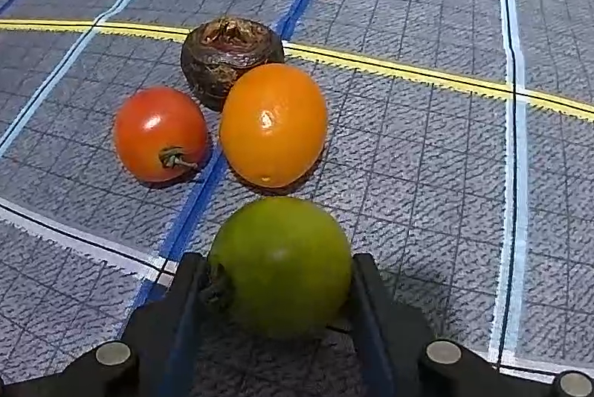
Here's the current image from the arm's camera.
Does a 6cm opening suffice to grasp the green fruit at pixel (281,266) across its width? Yes.
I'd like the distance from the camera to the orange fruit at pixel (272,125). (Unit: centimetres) It's about 13.2cm away.
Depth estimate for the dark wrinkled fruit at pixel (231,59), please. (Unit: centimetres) Estimated at 16.4cm.
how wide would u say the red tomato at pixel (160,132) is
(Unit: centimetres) It's about 3.2cm across.
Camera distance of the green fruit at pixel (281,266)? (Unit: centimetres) Around 9.8cm.
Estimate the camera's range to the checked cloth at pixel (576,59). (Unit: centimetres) Close to 17.7cm.
